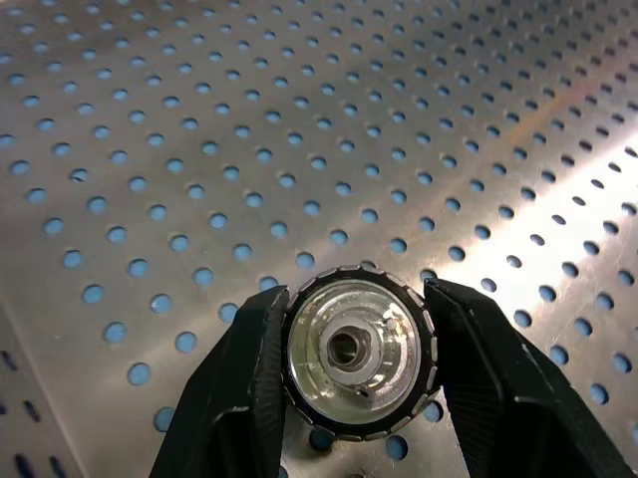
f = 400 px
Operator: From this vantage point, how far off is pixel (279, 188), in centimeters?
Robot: 17.1 cm.
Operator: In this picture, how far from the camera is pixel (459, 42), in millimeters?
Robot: 234 mm.
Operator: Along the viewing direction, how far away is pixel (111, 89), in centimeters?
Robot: 18.9 cm.
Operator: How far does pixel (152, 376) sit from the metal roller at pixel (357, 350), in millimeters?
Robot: 76 mm.
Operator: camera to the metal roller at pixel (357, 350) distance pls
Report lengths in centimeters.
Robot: 8.9 cm.
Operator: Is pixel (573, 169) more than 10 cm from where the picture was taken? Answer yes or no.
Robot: Yes.
